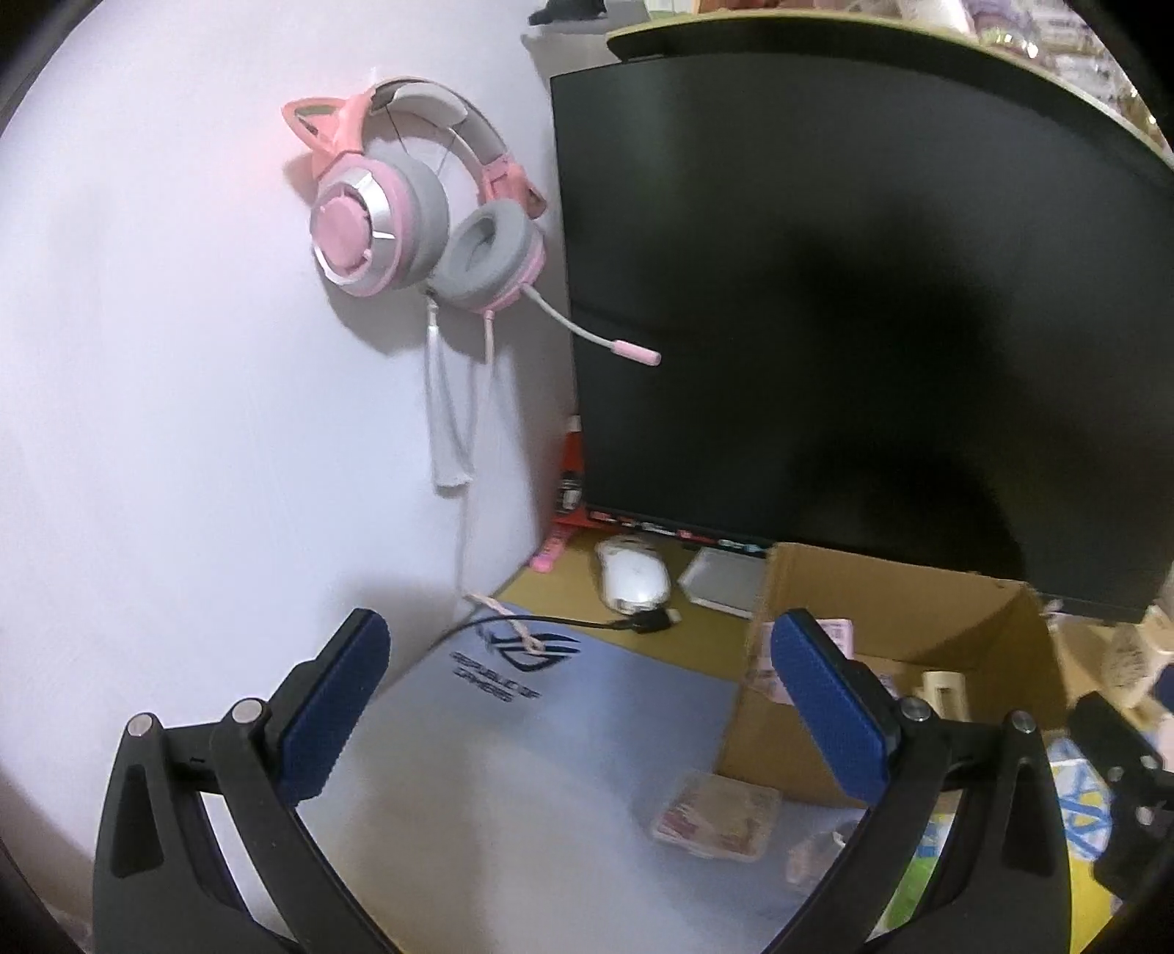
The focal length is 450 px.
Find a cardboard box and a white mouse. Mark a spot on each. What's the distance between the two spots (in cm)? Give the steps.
Cardboard box: at (915, 617), depth ≈ 28.2 cm
White mouse: at (633, 574), depth ≈ 42.4 cm
Offset across the image ≈ 22.2 cm
Depth offset = 42.4 − 28.2 = 14.2 cm
Total distance = √(offset across the image² + depth offset²) = √(22.2² + 14.2²) = 26.4 cm
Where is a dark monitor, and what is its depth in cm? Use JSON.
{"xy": [902, 286], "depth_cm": 20.0}
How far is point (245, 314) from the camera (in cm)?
21.5
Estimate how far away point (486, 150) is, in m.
0.318
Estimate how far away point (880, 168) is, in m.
0.170
